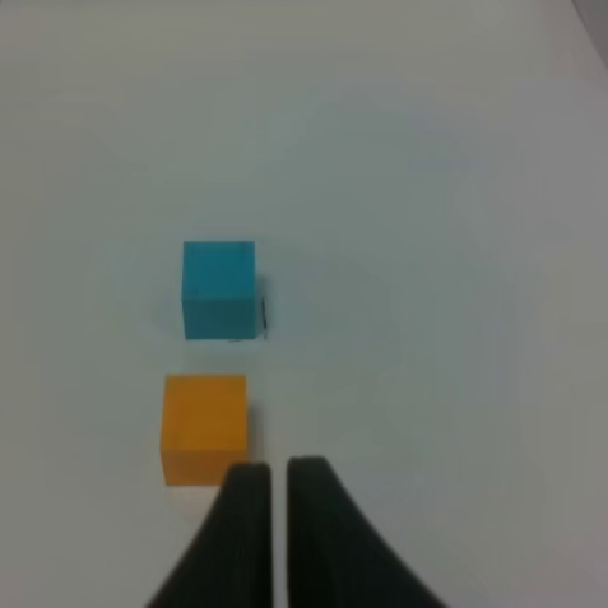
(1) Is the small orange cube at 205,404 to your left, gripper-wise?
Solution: yes
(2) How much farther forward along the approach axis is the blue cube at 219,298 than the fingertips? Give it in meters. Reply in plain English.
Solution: The fingertips would draw even with the blue cube at 219,298 after a forward move of 0.284m.
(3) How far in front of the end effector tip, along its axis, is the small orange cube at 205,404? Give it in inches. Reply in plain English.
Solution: Along where the gripper points, the separation between its tips and the small orange cube at 205,404 is 8.9in.
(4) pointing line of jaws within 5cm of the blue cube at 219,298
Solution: no
